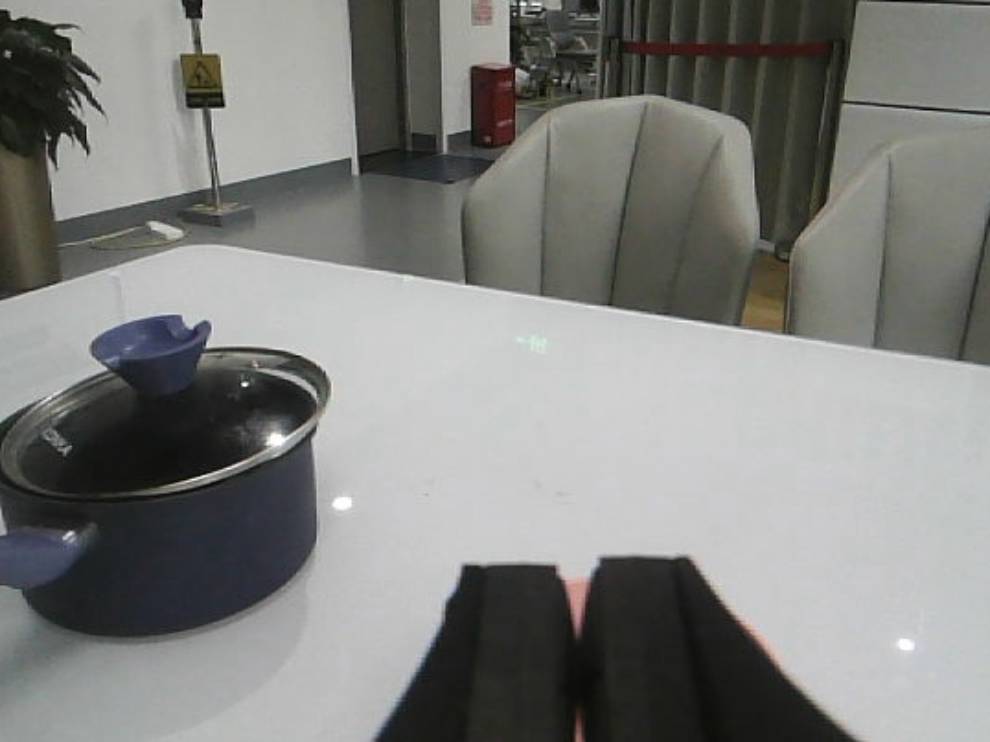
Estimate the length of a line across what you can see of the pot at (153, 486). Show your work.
True size ≈ 17.1 cm
Opposite edges: (134, 633), (163, 314)
Apparent size = √((163 − 134)² + (633 − 314)²) = 320 px
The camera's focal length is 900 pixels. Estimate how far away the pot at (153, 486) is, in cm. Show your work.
Distance = focal length × true size / apparent size = 900 × 17.1 / 320 = 48.1 cm
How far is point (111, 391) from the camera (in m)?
0.523
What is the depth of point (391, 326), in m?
0.915
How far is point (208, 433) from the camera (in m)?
0.472
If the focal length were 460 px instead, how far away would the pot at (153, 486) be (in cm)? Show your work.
Distance = focal length × true size / apparent size = 460 × 17.1 / 320 = 24.6 cm
